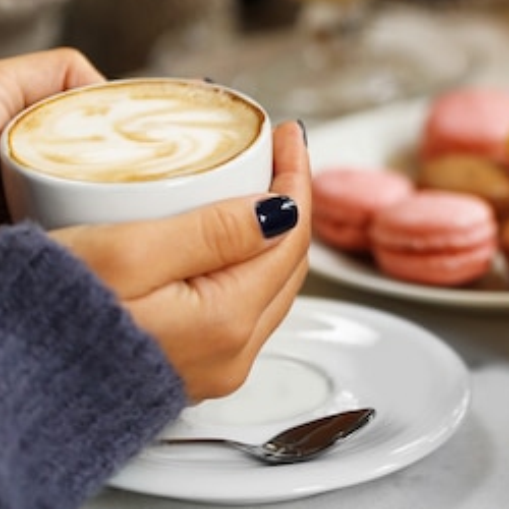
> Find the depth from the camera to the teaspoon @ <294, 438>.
It's 80cm away.
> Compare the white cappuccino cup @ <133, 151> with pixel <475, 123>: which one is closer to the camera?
The nearer one is the white cappuccino cup @ <133, 151>.
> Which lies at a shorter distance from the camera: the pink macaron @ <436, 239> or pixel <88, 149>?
Should be pixel <88, 149>.
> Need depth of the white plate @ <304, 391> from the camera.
Somewhere near 84cm.
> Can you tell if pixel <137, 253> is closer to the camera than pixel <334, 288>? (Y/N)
Y
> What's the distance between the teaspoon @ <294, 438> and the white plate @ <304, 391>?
The distance is about 4cm.
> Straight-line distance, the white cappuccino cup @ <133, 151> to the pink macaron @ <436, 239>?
My estimate is 17cm.
